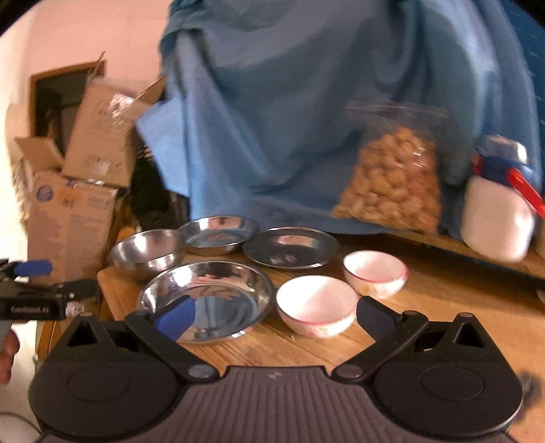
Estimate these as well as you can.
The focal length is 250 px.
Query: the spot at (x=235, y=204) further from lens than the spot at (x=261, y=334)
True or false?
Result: true
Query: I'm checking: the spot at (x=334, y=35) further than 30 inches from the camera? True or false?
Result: false
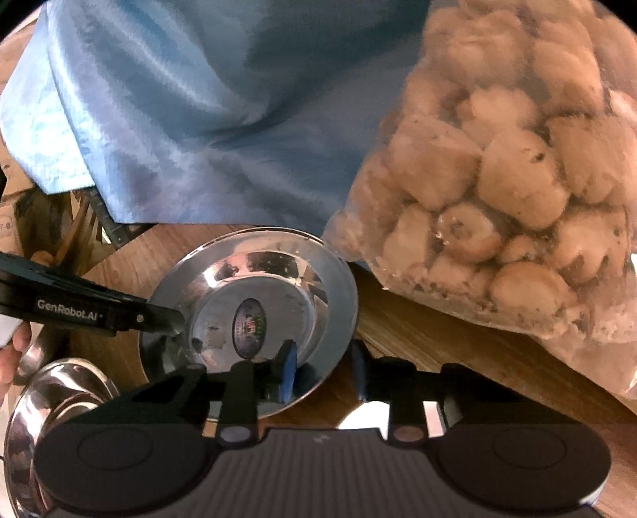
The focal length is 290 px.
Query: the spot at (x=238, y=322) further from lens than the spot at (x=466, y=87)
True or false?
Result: true
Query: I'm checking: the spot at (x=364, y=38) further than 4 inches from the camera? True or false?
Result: true
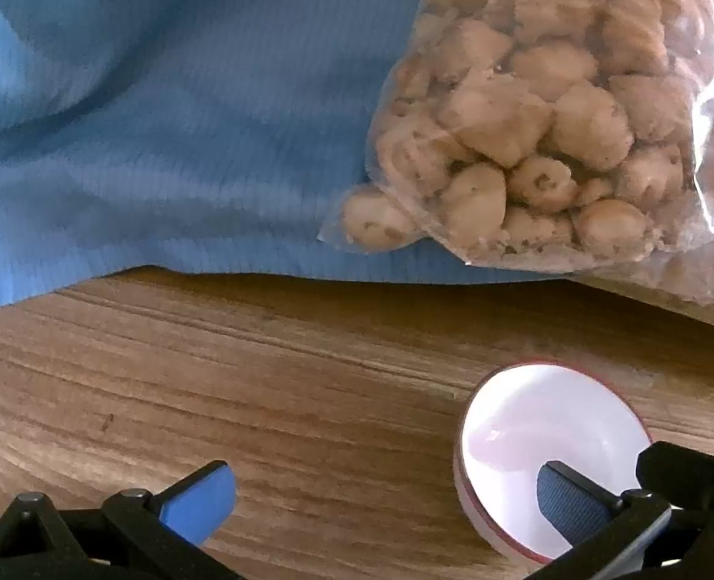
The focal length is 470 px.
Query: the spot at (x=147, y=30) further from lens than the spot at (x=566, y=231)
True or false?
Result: true
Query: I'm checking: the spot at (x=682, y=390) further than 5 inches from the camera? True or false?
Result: true
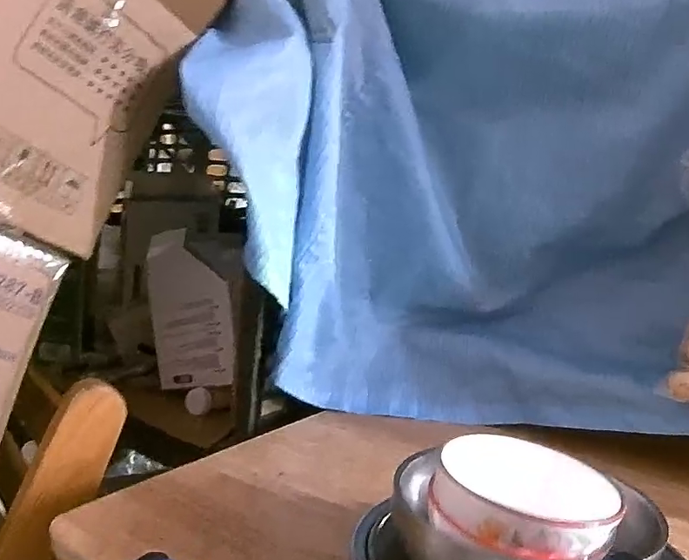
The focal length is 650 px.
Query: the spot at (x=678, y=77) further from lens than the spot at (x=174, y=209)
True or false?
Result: false
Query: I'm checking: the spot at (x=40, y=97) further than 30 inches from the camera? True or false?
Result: false
